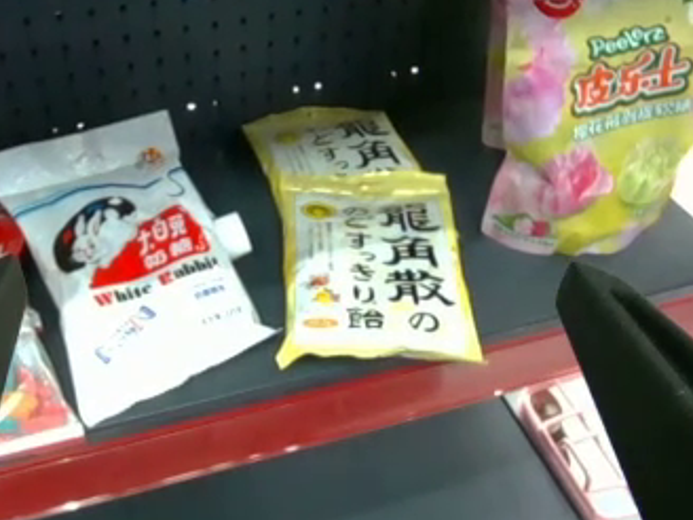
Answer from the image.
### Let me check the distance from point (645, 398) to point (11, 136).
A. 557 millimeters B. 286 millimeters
A. 557 millimeters

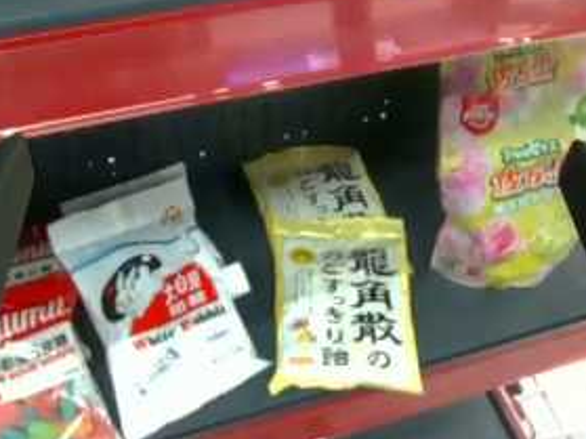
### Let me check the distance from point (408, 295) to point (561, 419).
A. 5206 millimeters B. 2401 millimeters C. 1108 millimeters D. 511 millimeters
D. 511 millimeters

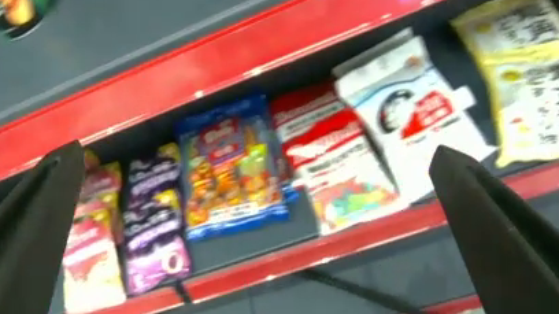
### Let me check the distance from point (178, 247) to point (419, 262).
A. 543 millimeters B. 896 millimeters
A. 543 millimeters

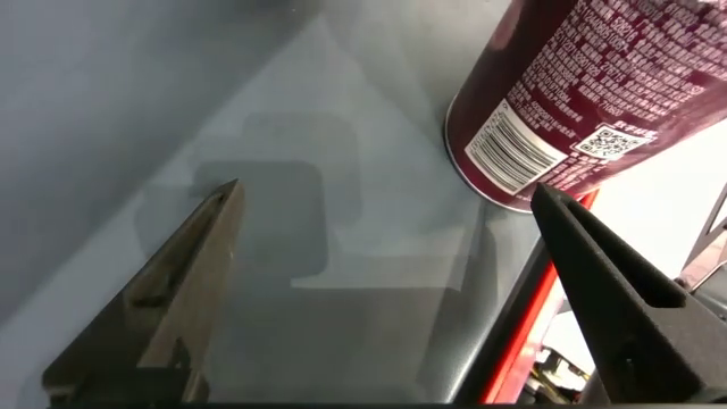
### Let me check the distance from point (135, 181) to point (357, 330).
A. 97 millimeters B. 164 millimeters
A. 97 millimeters

